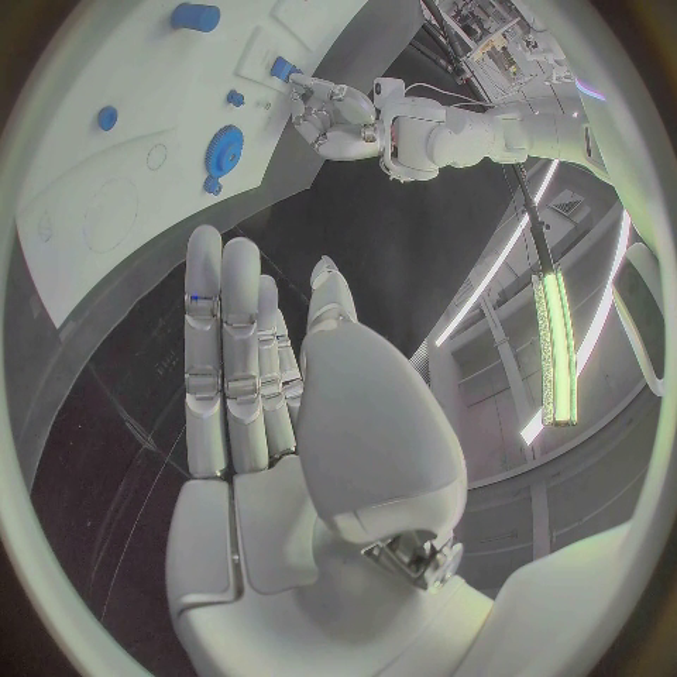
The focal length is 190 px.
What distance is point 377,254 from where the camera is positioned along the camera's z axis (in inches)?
40.86

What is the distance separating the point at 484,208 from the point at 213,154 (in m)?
1.470

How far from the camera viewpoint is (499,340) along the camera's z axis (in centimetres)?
179.4

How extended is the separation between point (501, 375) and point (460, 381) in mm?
610

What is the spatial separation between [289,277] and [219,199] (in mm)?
783

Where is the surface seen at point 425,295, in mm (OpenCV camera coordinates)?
(612, -222, 1158)

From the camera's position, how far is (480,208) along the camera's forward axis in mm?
916

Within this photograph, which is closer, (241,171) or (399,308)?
(241,171)

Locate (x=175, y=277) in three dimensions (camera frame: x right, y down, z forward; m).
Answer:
(-0.662, -0.205, 0.631)

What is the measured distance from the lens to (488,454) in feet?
5.359

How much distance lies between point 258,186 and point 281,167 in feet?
0.248

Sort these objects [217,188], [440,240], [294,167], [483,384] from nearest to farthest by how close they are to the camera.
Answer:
[217,188] < [294,167] < [440,240] < [483,384]

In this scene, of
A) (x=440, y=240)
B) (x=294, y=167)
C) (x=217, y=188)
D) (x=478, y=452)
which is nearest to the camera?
(x=217, y=188)

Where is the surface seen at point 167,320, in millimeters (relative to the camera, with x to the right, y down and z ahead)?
(-635, -51, 571)

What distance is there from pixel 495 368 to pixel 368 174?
2612 mm

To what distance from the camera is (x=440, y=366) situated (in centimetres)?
211.1

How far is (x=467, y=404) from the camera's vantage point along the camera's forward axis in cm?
226.6

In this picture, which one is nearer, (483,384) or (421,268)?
(421,268)

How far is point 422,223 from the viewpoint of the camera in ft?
3.176

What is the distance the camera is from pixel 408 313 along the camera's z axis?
1.205 metres

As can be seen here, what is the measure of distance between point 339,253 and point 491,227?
3.603 feet

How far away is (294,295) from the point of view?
3.021 ft

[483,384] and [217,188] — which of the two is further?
[483,384]
